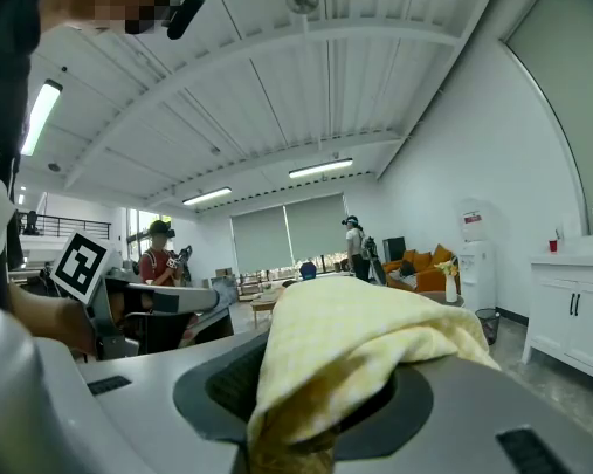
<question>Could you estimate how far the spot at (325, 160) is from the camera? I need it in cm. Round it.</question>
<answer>353</answer>
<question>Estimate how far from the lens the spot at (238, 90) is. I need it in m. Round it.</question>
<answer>1.62</answer>
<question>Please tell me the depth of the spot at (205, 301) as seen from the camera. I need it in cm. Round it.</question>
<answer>20</answer>
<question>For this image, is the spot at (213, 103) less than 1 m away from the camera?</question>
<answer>No</answer>
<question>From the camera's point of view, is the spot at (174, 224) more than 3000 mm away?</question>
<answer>Yes</answer>
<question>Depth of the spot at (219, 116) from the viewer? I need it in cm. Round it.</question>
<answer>193</answer>
